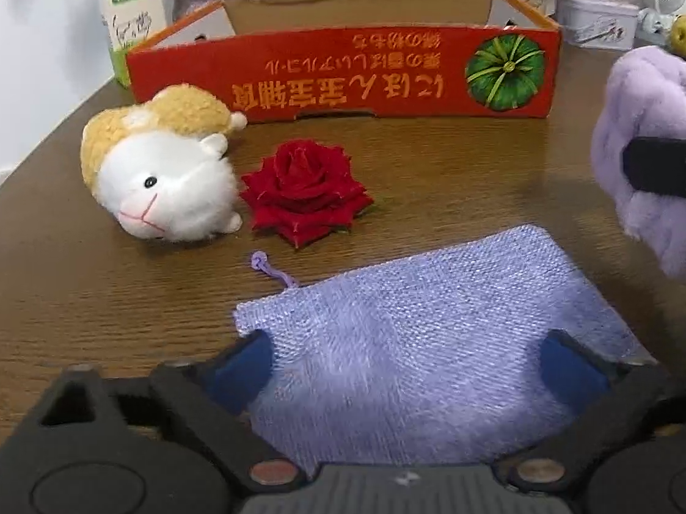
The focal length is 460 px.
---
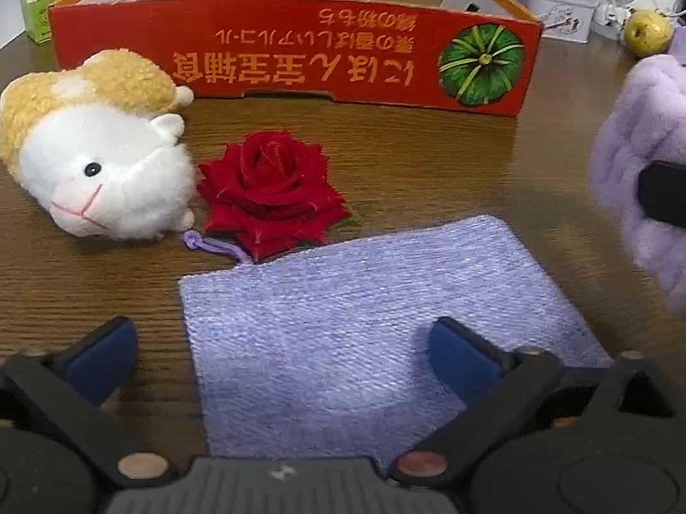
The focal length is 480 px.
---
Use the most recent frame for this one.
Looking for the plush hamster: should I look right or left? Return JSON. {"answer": "left"}
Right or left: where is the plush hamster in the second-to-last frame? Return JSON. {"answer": "left"}
